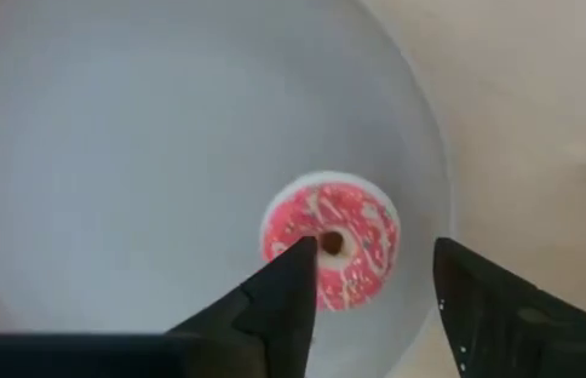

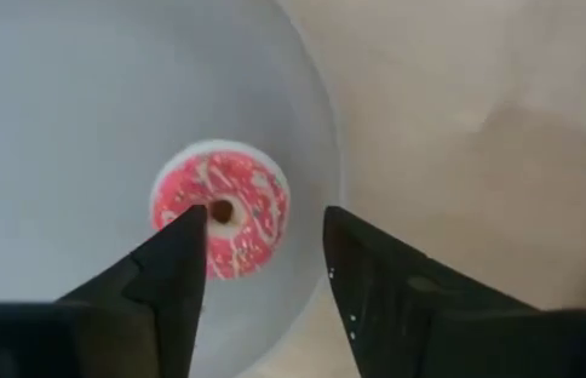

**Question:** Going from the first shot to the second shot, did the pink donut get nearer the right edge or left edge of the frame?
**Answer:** left edge

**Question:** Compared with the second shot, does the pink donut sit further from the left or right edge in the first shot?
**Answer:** left

